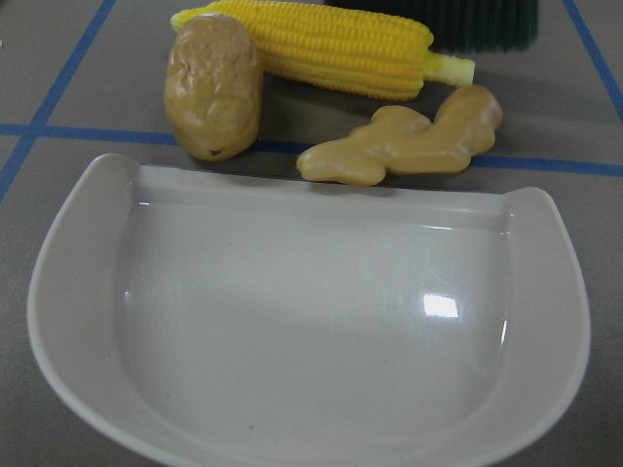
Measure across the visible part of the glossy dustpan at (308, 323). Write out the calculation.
Physical size ≈ 21.8 cm
Edge pixels: (28, 301), (589, 346)
Size in the image = √((589 − 28)² + (346 − 301)²) = 563 px
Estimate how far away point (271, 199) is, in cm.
25.6
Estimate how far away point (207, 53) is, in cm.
25.3
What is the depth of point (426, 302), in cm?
22.6
